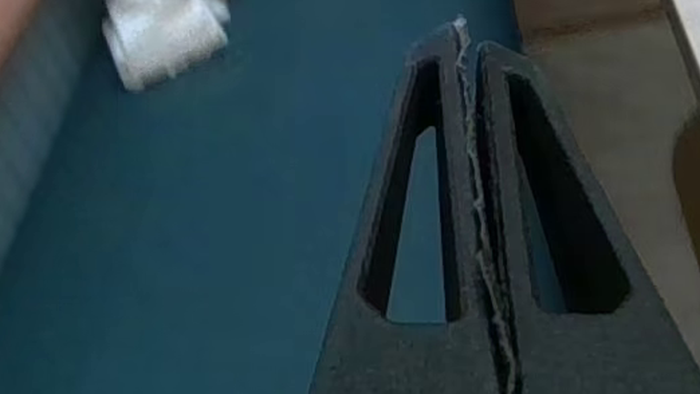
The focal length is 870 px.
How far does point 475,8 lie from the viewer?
951 mm

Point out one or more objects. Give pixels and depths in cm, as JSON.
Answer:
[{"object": "blue bench seat", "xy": [220, 204], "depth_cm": 83.8}]

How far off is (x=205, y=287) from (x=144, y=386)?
9.7 centimetres

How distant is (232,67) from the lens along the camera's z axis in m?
0.983

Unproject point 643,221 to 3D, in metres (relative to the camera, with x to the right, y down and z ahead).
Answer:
(0.420, 0.033, 1.243)

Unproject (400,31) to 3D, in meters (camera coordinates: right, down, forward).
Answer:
(0.057, -0.186, 0.954)

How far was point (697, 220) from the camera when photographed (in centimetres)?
121.1

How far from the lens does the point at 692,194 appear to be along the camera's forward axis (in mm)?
1241

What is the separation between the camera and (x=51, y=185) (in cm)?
92.4

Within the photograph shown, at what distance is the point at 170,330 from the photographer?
75.1 centimetres

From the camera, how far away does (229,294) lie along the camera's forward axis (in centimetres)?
76.1

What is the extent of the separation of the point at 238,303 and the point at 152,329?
0.076m

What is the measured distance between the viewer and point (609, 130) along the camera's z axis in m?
1.372

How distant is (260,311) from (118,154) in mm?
291
